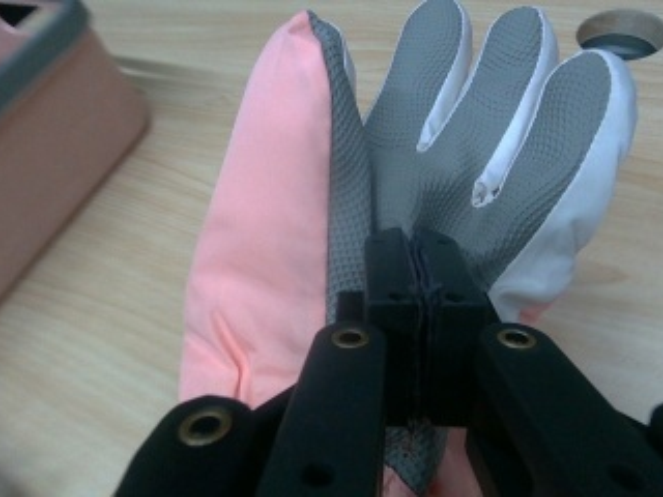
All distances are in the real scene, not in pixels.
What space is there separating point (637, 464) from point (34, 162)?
1.003ft

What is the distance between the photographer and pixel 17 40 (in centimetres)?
34.9

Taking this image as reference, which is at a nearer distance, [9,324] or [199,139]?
[9,324]

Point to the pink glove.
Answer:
[359, 208]

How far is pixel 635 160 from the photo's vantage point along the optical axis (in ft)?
0.70

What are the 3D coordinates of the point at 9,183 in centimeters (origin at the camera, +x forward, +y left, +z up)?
(25.7, 17.5, 3.6)

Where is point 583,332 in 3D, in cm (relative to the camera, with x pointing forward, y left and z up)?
(17.8, -10.4, -3.5)

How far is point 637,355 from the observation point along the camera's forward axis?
0.17 meters

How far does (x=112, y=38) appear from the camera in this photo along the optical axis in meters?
0.42

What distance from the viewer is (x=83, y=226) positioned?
29.2cm

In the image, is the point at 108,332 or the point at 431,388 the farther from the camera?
the point at 108,332

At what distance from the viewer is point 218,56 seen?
0.36 meters

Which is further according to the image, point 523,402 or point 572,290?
point 572,290

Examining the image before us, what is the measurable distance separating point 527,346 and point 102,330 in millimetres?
234

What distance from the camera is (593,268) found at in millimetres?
191

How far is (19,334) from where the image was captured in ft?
0.85

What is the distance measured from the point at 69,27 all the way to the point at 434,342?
0.910ft

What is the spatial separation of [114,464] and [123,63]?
32.3cm
